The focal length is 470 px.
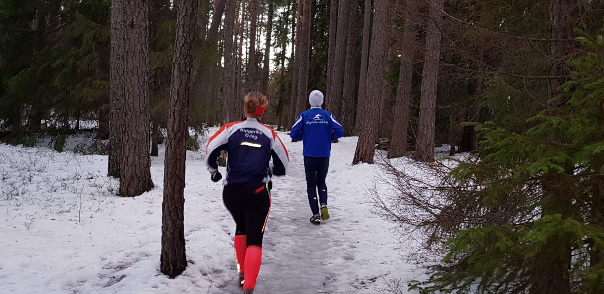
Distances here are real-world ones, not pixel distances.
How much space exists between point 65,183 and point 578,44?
8.82 metres

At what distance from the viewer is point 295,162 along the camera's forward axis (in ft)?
54.6

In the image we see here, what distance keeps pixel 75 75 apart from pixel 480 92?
1226 centimetres

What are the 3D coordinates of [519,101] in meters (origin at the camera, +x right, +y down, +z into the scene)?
(3.61, -0.76, 7.83)

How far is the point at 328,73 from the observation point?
25062mm

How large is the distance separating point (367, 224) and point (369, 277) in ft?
7.96

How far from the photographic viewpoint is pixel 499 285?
301 cm

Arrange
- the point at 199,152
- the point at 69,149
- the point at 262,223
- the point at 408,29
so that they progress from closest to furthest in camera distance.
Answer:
the point at 262,223, the point at 408,29, the point at 69,149, the point at 199,152

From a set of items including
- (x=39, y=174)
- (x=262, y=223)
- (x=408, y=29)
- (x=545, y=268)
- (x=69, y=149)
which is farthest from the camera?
(x=69, y=149)

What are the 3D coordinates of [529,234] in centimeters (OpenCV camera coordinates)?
(117, 45, 241)

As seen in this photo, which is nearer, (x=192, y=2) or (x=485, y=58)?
(x=192, y=2)

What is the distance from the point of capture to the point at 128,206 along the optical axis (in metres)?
7.94

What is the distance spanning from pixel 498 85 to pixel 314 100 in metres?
2.99

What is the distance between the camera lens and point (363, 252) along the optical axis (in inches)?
249

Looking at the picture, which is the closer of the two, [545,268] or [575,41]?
[545,268]

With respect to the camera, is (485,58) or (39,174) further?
(39,174)

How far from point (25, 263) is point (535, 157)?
5204 mm

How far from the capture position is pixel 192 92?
1528 centimetres

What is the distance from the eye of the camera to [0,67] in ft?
47.9

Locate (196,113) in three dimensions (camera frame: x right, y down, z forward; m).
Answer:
(-3.37, -1.06, 14.88)

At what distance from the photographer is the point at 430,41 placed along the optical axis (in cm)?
1120

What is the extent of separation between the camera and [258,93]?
16.1ft

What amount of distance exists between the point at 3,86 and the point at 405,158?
1420cm
